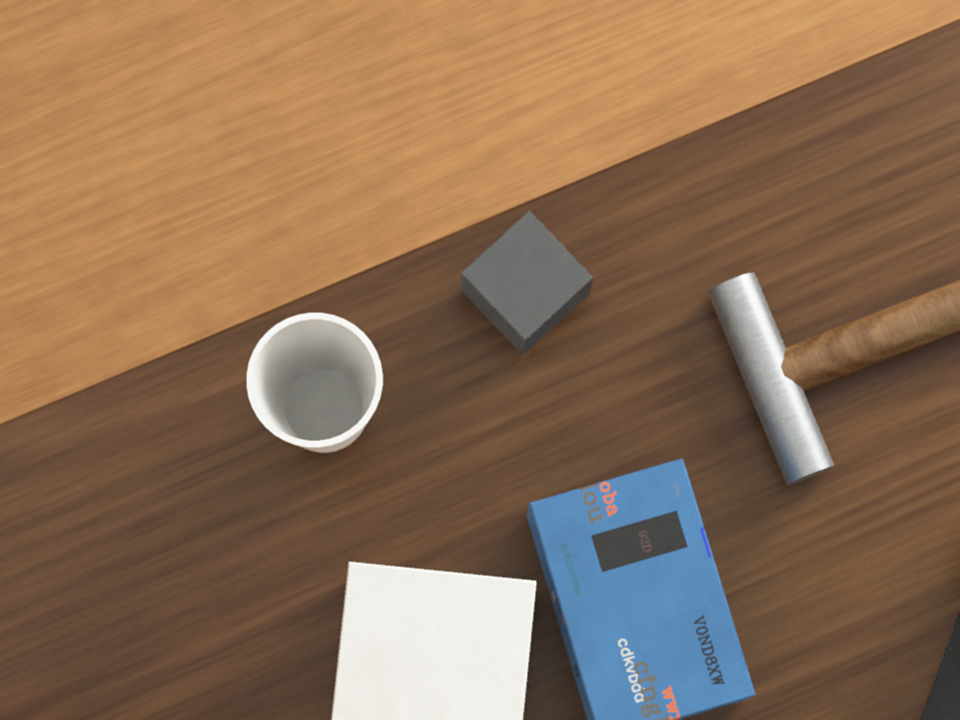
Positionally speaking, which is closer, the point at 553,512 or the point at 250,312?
the point at 553,512

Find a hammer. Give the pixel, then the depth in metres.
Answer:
(817, 360), 1.458 metres

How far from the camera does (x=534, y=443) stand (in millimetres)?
1475

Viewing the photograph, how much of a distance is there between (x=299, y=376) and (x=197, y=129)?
0.834 metres

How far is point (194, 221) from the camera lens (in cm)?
226.1

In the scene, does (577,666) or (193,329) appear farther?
(193,329)

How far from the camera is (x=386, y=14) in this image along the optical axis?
2.290 metres

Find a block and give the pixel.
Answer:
(526,282)

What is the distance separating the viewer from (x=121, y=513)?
1468 mm

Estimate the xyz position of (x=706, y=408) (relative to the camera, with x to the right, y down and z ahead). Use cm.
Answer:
(12.0, 2.6, 147.9)

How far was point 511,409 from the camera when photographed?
1.478m

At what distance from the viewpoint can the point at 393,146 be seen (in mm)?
2272

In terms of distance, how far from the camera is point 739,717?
1453 mm

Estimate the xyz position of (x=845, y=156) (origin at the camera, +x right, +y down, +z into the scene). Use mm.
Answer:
(197, -109, 1502)

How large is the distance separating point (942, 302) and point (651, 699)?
264 mm

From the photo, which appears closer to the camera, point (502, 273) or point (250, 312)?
point (502, 273)

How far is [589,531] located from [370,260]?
0.880m

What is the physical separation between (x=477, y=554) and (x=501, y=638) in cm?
8.9

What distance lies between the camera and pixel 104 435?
147.4 cm
